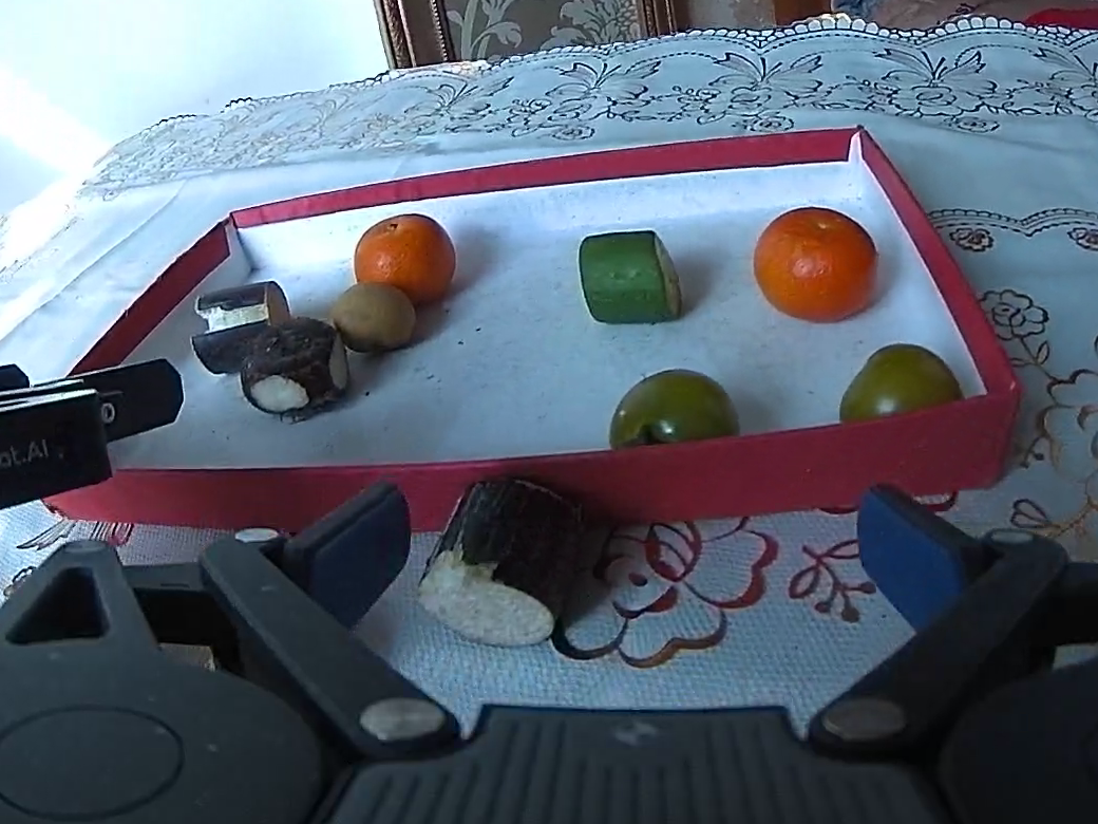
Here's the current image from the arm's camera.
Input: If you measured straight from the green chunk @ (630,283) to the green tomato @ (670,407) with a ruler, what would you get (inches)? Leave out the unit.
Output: 3.1
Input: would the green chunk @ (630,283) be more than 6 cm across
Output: No.
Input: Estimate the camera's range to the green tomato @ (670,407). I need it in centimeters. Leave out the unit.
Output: 20.1
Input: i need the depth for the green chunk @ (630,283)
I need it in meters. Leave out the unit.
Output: 0.271
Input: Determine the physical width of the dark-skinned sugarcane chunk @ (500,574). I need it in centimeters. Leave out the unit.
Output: 3.2
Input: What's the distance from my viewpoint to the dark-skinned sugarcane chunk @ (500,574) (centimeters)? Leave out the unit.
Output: 16.3
